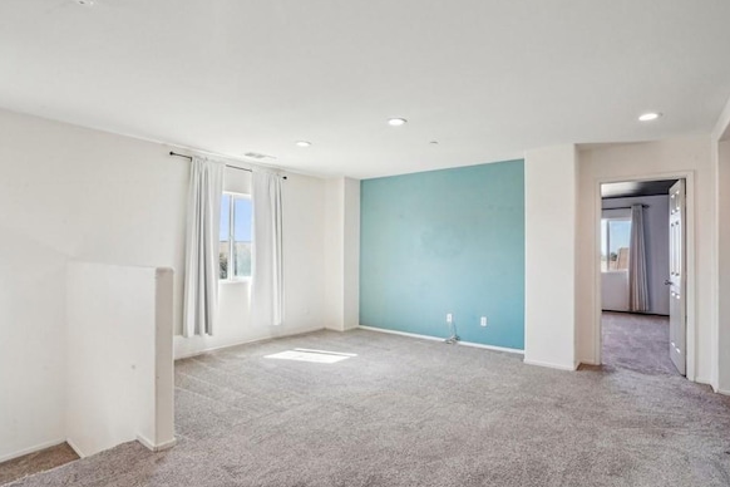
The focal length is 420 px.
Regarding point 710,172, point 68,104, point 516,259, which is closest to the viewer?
point 68,104

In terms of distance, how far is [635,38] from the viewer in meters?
2.22

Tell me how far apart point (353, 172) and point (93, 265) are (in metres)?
3.67

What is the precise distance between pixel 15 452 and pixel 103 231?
1995mm

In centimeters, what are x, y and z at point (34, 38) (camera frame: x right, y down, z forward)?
(-178, -111, 224)

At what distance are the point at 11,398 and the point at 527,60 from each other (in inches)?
183

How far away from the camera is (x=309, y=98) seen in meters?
3.14

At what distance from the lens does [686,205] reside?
4279 millimetres

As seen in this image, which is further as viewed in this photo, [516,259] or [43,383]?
[516,259]

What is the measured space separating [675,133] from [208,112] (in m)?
4.33

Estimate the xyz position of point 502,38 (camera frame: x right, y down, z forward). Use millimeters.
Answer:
(723, -1080, 2221)

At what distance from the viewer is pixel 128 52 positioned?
7.87 ft

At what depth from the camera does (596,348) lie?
469 cm

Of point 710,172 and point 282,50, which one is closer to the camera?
point 282,50

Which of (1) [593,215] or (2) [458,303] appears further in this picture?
(2) [458,303]

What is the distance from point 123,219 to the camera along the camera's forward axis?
14.0ft

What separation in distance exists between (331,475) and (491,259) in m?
3.77

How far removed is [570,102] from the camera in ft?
10.5

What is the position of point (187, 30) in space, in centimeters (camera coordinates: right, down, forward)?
(-92, -110, 216)

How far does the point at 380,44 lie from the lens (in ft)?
7.53

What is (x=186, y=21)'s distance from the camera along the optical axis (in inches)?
81.8

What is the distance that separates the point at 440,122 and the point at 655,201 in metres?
7.28

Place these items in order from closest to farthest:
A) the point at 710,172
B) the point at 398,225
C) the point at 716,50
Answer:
the point at 716,50, the point at 710,172, the point at 398,225
